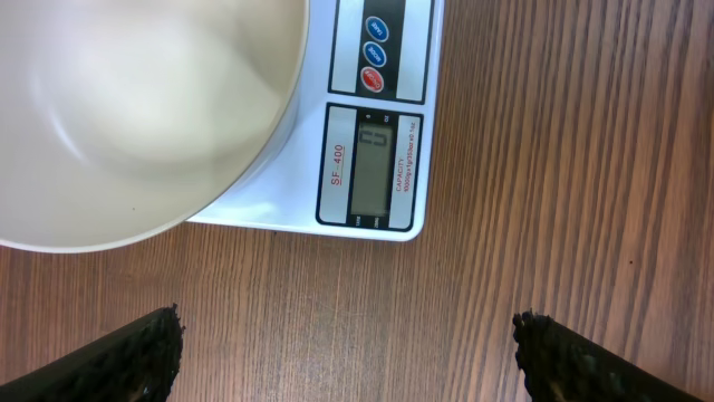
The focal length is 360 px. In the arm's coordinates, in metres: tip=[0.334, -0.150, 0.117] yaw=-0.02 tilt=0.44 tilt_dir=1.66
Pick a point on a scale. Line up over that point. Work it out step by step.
Scale: pixel (340, 185)
Going straight down, the gripper lands at: (367, 254)
Gap right in the image ≈ -0.015 m
Gap up in the image ≈ 0.041 m
Image right, in the arm's axes = (cos(yaw), sin(yaw)) = (cos(-0.02), sin(-0.02)) = (1.000, -0.020)
Image up, in the arm's axes = (-sin(yaw), cos(yaw)) = (0.020, 1.000)
Move = gap right · image right + gap up · image up = -0.015 · (1.000, -0.020) + 0.041 · (0.020, 1.000) = (-0.014, 0.041) m
Target = tip + move = (0.334, -0.150) + (-0.014, 0.041) = (0.320, -0.109) m
Distance to move = √((-0.014)² + 0.041²) = 0.043 m
Lined up before the move (within 0.02 m)? 0.043 ≥ 0.02, so no
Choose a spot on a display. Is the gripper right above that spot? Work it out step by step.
Display: pixel (370, 189)
Going straight down, the gripper lands at: (367, 254)
Gap right in the image ≈ 0.002 m
Gap up in the image ≈ 0.039 m
Image right, in the arm's axes = (cos(yaw), sin(yaw)) = (cos(-0.02), sin(-0.02)) = (1.000, -0.020)
Image up, in the arm's axes = (-sin(yaw), cos(yaw)) = (0.020, 1.000)
Move = gap right · image right + gap up · image up = 0.002 · (1.000, -0.020) + 0.039 · (0.020, 1.000) = (0.003, 0.039) m
Target = tip + move = (0.334, -0.150) + (0.003, 0.039) = (0.337, -0.111) m
Distance to move = √(0.003² + 0.039²) = 0.039 m
Lined up (within 0.02 m)? 0.039 ≥ 0.02, so no
